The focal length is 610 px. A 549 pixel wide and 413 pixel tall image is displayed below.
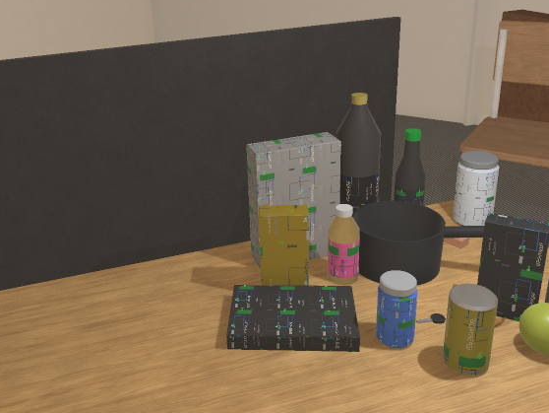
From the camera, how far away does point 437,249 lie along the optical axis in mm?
1143

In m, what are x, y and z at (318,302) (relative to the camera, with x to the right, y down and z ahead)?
(0.074, 0.163, 1.061)

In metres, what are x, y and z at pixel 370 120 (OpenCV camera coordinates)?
(0.186, -0.167, 1.192)

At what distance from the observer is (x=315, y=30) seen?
1541 millimetres

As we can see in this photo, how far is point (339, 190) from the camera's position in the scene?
3.923ft

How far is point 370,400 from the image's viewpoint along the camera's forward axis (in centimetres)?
89.3

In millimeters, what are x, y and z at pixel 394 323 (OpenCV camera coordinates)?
(183, 180, 968)

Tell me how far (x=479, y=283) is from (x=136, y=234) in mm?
889

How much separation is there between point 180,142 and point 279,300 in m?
0.62

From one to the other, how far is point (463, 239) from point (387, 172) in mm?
560

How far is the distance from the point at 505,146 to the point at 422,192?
1.15 meters

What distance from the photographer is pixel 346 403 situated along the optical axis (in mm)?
888

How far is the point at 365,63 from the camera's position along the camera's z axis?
1.63m

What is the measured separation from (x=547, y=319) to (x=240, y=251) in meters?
0.58

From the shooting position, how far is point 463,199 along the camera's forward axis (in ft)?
4.35

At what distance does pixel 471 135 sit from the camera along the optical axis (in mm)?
2383

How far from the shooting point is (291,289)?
3.597 feet
